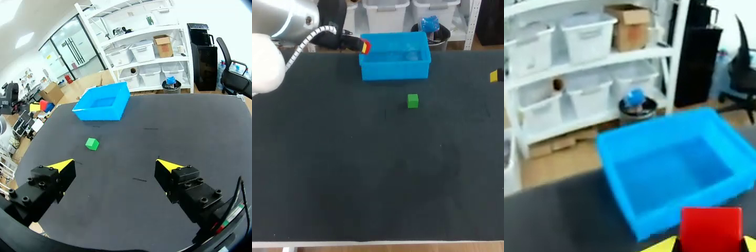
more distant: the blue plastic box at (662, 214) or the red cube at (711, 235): blue plastic box
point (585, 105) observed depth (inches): 57
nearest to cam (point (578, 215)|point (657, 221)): point (657, 221)
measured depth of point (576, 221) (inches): 13
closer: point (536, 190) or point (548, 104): point (536, 190)
